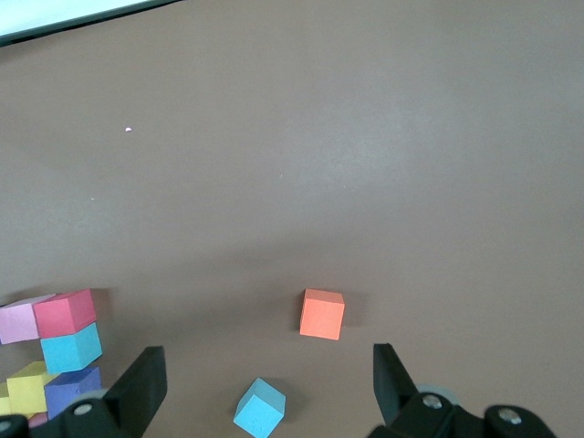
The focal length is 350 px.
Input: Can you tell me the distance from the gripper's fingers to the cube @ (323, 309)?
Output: 39.8 centimetres.
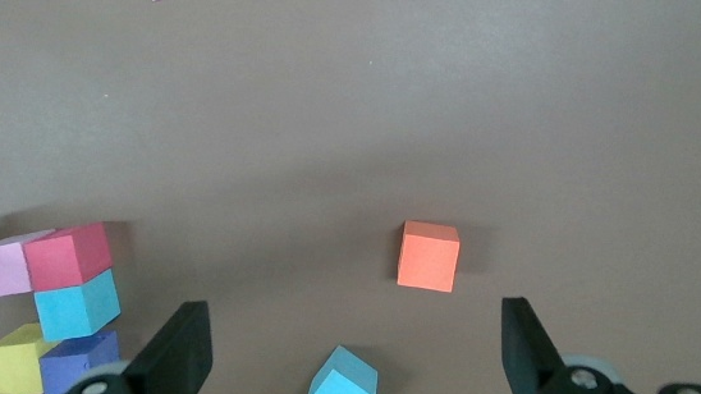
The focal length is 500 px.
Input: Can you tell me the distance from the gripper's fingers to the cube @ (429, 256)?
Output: 40.0 centimetres.
